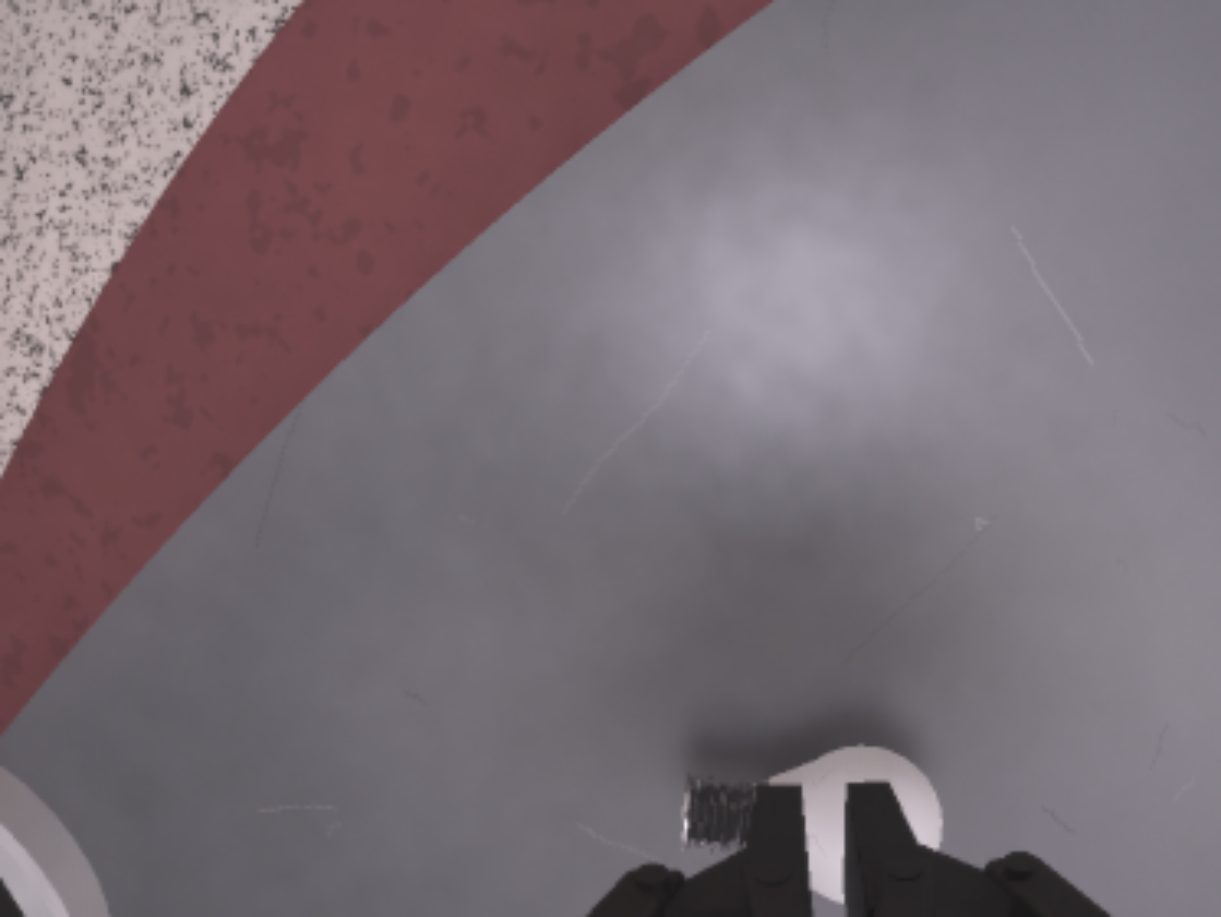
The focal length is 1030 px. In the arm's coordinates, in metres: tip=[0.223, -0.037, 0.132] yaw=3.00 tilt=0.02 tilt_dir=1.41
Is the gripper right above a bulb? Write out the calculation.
Bulb: pixel (823, 807)
Going straight down, the gripper lands at: (802, 660)
Offset right in the image ≈ 0.003 m
Offset up in the image ≈ -0.020 m
Image right, in the arm's axes = (cos(yaw), sin(yaw)) = (cos(3.00), sin(3.00)) = (-0.990, 0.141)
Image up, in the arm's axes = (-sin(yaw), cos(yaw)) = (-0.141, -0.990)
Move = offset right · image right + offset up · image up = 0.003 · (-0.990, 0.141) + (-0.020) · (-0.141, -0.990) = (0.000, 0.020) m
Target = tip + move = (0.223, -0.037) + (0.000, 0.020) = (0.223, -0.017) m
Distance to move = √(0.000² + 0.020²) = 0.02000 m
Lined up (within 0.02 m)? 0.02000 ≥ 0.02, so no
